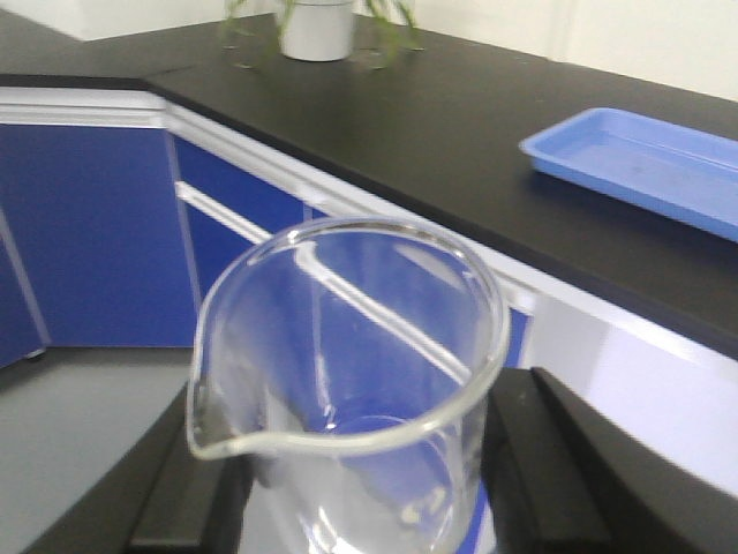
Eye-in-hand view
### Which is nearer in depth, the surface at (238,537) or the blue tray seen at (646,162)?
The surface at (238,537).

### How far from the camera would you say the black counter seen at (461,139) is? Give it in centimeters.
84.9 cm.

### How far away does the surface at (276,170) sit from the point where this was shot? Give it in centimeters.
92.0 cm.

